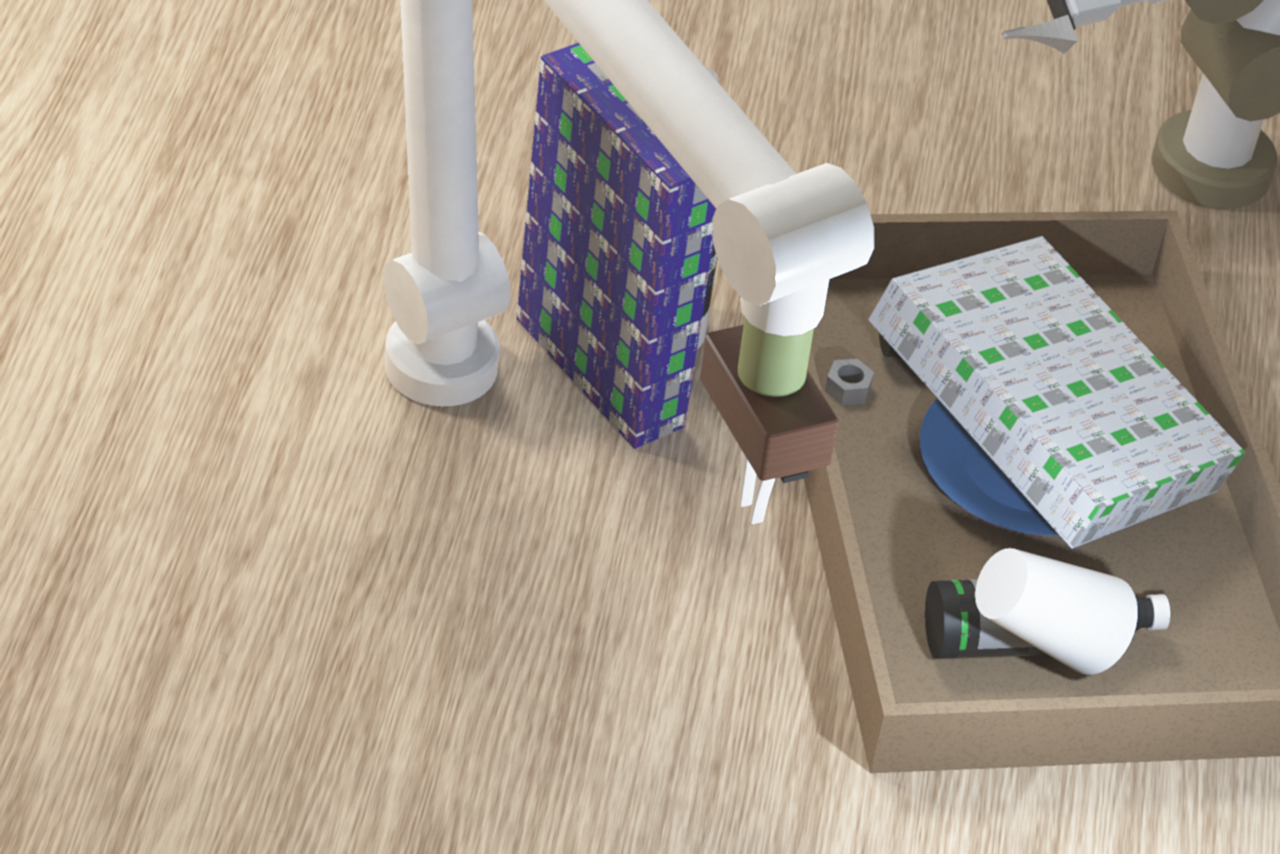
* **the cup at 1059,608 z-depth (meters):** 2.40
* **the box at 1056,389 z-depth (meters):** 2.59
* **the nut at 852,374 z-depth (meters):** 2.76
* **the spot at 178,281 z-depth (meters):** 2.77
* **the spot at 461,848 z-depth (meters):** 2.35
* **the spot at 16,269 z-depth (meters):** 2.76
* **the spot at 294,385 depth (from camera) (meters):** 2.69
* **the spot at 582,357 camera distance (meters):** 2.70
